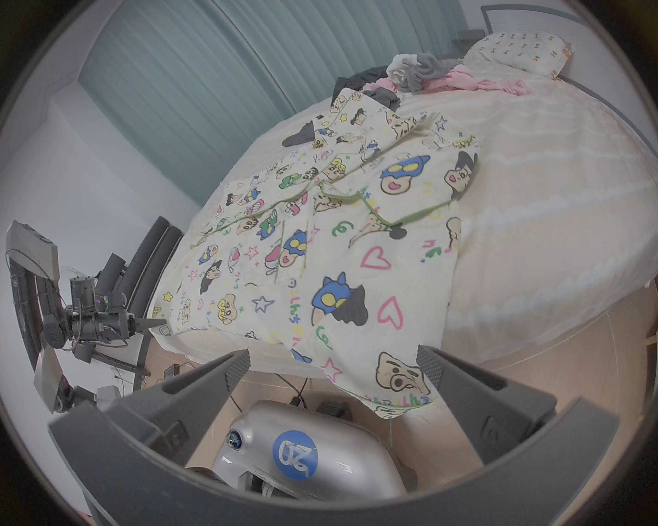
**Question:** Is the spot at pixel (x=408, y=193) less than 10 cm from the camera?
**Answer:** No.

**Question:** Farther one, the spot at pixel (x=259, y=318) or the spot at pixel (x=170, y=211)? Reply in plain English.
**Answer:** That would be the spot at pixel (x=170, y=211).

**Question:** If I'm looking through this camera, how far away is the spot at pixel (x=371, y=207)? Reply in plain English.
**Answer:** 15.9 cm from the camera.

**Question:** Please identify which of the spot at pixel (x=411, y=107) and the spot at pixel (x=228, y=185) is nearest the camera. Reply in plain English.
**Answer:** That's the spot at pixel (x=411, y=107).

**Question:** The spot at pixel (x=447, y=250) is less than 5.3 cm from camera, true?
**Answer:** No.

